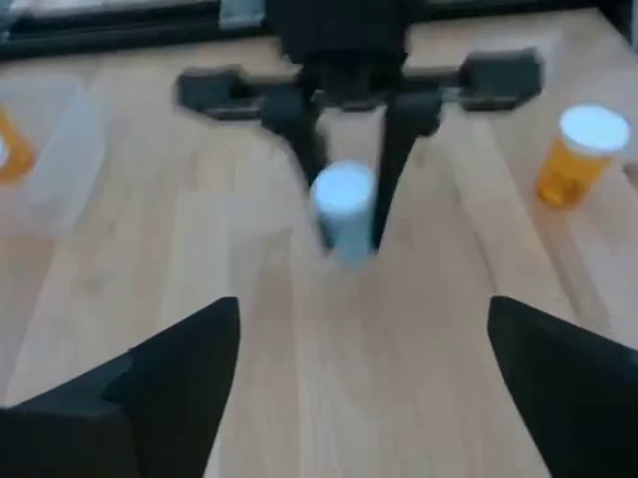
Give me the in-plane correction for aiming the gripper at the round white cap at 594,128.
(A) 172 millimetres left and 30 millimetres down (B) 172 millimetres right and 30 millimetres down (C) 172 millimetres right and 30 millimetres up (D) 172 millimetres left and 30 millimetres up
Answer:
C
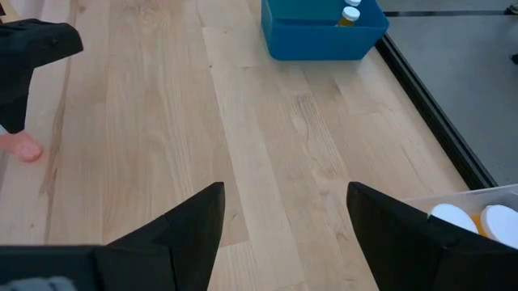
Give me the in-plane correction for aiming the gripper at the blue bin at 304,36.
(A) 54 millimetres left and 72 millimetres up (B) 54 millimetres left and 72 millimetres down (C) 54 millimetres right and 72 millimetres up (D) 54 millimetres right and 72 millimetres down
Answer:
C
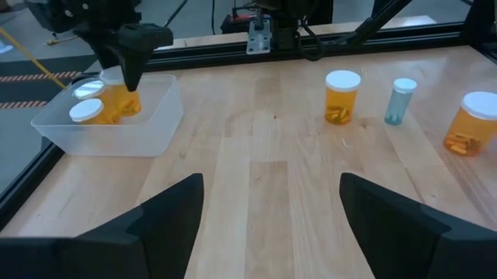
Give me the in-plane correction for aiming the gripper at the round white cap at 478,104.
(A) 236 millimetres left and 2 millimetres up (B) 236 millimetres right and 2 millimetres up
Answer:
B
